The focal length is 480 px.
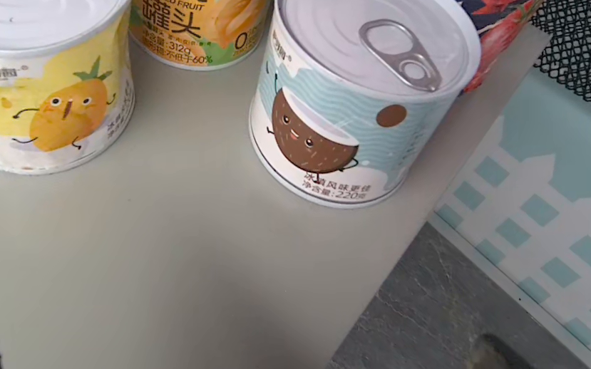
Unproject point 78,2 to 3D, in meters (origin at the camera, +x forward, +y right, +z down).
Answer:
(0.142, -0.071, -0.055)

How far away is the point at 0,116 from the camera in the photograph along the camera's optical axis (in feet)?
0.47

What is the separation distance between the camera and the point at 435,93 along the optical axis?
0.16m

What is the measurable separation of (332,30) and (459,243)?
0.56 meters

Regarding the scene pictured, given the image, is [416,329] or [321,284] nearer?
[321,284]

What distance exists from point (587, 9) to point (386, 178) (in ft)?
0.60

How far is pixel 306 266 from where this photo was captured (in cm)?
18.6

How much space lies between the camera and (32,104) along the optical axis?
5.60 inches

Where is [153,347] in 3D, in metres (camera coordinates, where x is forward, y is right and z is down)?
(0.158, -0.046, 0.047)

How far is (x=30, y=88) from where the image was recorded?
137 mm

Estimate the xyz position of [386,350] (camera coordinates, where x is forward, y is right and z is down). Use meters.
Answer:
(0.560, 0.091, 0.158)

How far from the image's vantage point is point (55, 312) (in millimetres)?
154

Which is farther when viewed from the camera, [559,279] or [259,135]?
[559,279]

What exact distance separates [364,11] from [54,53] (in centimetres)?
11.0

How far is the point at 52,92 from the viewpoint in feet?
0.47

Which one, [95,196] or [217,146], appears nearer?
[95,196]

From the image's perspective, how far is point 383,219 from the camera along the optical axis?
20.5 cm

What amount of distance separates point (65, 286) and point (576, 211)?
0.55 meters

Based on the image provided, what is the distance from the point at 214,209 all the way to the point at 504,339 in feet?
1.69

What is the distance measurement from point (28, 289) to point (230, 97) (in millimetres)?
110

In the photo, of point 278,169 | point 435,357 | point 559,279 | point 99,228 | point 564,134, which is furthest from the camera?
point 559,279

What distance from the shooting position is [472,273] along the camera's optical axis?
2.099 feet

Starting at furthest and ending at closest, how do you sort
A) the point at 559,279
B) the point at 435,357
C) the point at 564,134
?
1. the point at 559,279
2. the point at 435,357
3. the point at 564,134
